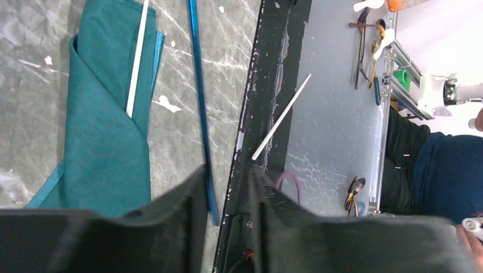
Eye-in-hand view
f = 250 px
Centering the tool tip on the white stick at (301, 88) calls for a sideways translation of 4.8 inches to the right.
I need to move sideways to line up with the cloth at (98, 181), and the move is 5.7 inches to the left.
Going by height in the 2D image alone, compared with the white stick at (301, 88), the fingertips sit lower.
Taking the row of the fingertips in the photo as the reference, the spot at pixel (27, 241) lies below it.
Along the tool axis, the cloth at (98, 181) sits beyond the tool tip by 1.7 inches.
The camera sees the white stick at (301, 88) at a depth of 19.3 inches.
